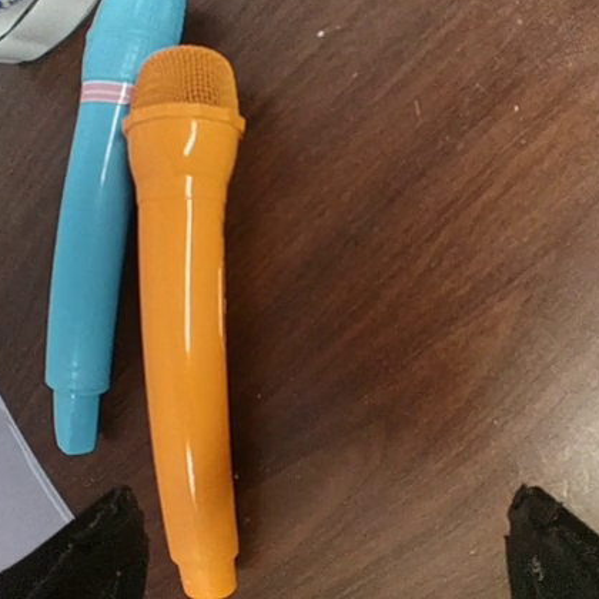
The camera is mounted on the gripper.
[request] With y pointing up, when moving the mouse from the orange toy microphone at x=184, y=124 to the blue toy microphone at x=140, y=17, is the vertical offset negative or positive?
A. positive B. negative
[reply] A
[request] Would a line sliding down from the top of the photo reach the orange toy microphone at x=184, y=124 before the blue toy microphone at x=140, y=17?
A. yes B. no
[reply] B
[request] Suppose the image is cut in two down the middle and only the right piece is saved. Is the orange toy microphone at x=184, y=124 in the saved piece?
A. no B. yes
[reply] A
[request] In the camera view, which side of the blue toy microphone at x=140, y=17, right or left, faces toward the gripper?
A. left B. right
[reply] B
